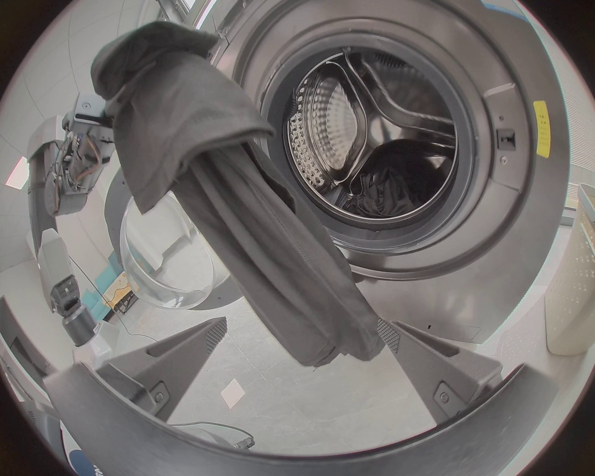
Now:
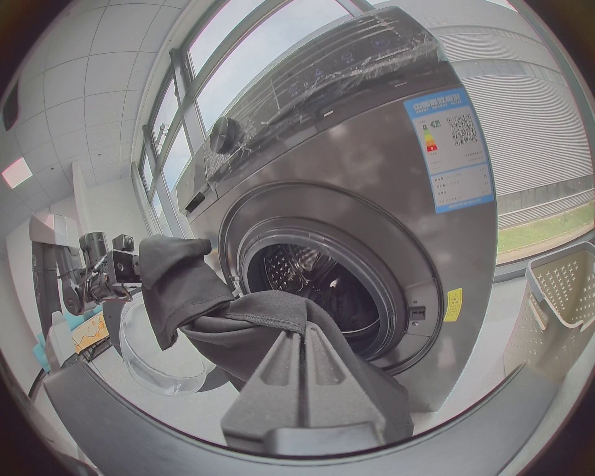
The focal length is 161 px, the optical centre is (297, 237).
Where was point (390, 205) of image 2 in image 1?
out of view
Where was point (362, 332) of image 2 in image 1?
[417, 213]
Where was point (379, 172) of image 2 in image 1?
out of view
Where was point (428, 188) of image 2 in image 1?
out of view
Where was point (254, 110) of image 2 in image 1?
out of view
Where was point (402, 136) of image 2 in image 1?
out of view
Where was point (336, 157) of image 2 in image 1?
out of view
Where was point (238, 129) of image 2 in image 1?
out of view
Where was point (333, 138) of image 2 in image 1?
out of view
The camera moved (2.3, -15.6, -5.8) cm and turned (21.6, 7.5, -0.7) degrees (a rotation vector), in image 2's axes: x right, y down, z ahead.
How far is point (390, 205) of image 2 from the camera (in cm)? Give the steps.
In image 1: out of view, so can't triangulate
Depth by eye ≈ 14.5 cm
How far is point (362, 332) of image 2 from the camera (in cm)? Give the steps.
In image 1: (417, 213)
Lens distortion: too large to triangulate
Depth by eye ≈ 30.9 cm
